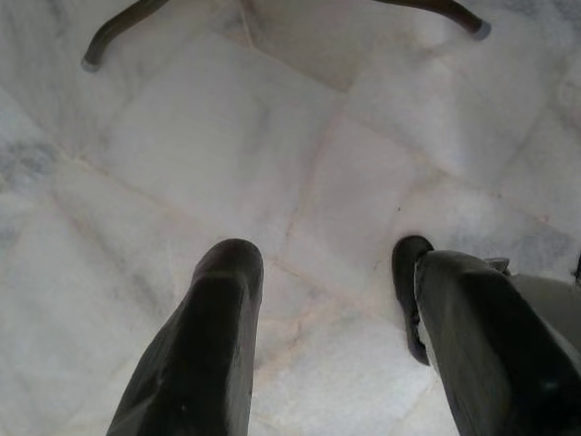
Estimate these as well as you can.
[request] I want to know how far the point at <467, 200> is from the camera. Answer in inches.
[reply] 25 inches
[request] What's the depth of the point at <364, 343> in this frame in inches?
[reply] 25 inches
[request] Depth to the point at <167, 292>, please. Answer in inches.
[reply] 27 inches
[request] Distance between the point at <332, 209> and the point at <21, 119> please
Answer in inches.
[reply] 22 inches
